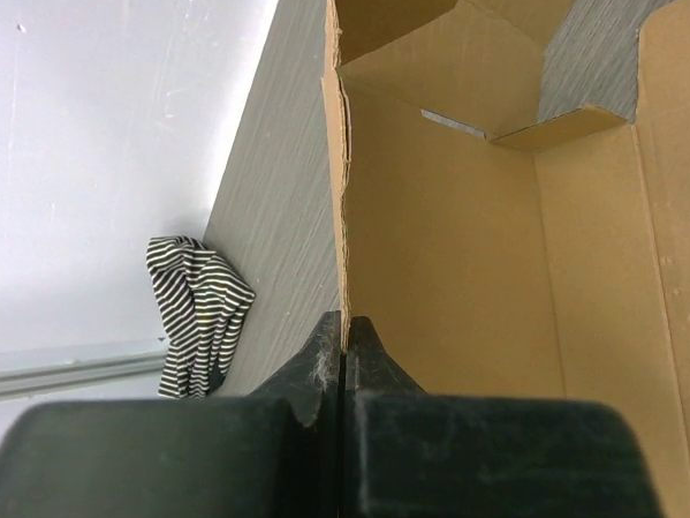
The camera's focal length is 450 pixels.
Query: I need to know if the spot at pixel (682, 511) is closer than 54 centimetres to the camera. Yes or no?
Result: yes
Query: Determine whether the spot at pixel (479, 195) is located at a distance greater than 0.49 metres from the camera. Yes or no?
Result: no
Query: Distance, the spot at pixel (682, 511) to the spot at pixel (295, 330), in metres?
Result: Somewhere around 0.356 metres.
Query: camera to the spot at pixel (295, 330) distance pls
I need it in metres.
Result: Its depth is about 0.495 metres.
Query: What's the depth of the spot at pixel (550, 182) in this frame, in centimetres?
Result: Around 28.0 centimetres.
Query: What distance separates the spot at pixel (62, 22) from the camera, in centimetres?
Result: Looks like 45.1 centimetres.
